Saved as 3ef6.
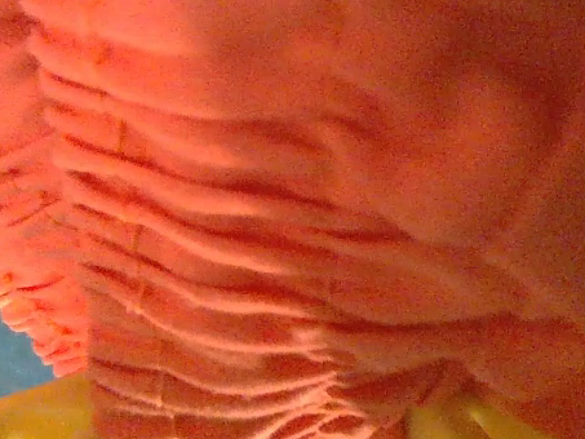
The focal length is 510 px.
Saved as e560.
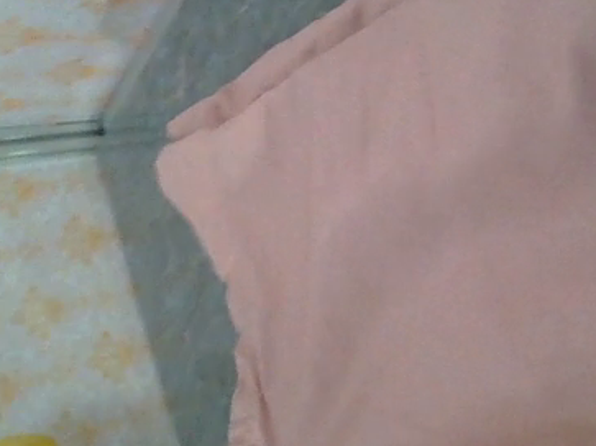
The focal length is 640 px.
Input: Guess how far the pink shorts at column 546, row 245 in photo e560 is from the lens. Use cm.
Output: 22.3 centimetres from the camera.
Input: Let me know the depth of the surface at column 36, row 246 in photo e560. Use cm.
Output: About 75.9 centimetres.
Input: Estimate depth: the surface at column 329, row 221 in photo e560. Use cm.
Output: Roughly 31.8 centimetres from the viewpoint.
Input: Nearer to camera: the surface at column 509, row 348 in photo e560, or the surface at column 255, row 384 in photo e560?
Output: The surface at column 509, row 348 in photo e560, by the look of it.
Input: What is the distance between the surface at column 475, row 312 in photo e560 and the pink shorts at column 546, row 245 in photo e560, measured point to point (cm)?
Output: It comes to 5.0 centimetres.
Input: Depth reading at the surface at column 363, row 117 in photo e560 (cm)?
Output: 27.8 centimetres, roughly.
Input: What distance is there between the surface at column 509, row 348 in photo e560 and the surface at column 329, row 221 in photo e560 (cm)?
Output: Around 11.0 centimetres, point to point.
